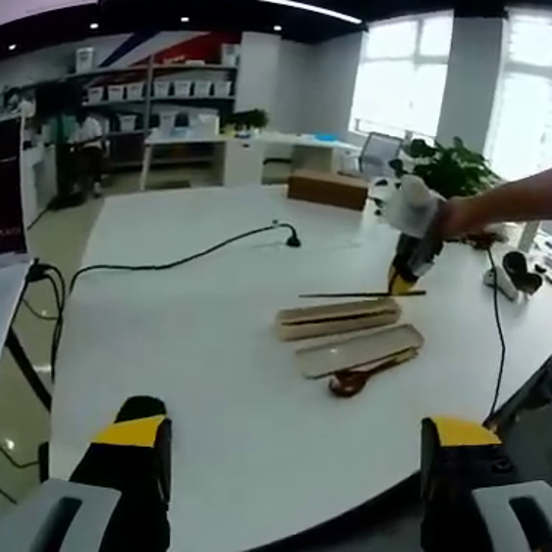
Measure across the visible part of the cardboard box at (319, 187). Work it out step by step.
Physical span ≈ 30.4 cm
Endpoints: (288, 182), (366, 195)
Span in the image = sqrt((366 - 288)^2 + (195 - 182)^2) = 79 px
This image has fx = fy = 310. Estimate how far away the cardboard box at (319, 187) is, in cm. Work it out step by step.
Distance from the camera = focal length * physical span / span in the image = 310 * 30.4 / 79 = 119.3 cm
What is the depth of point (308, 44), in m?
5.00
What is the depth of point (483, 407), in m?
0.40
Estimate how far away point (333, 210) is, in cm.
112.2
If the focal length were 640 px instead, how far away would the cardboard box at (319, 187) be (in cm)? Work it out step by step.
Distance from the camera = focal length * physical span / span in the image = 640 * 30.4 / 79 = 246.3 cm
